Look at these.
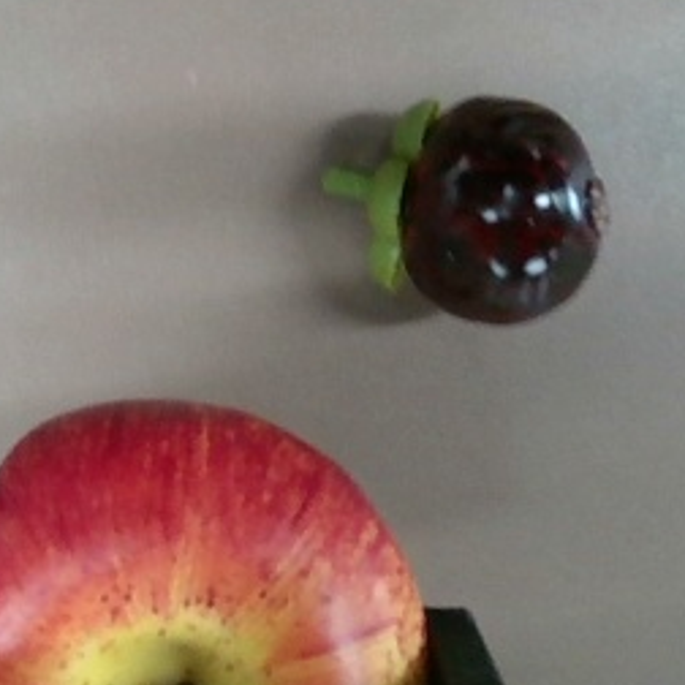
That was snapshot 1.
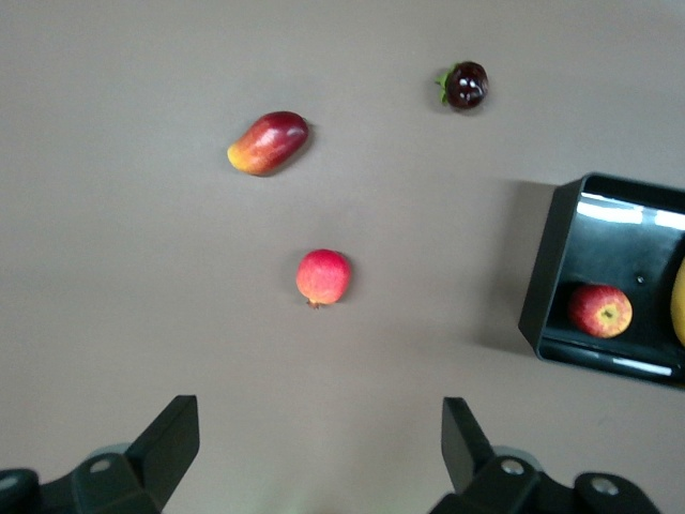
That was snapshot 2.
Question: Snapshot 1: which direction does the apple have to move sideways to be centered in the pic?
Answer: right

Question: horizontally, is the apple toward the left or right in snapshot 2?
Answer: right

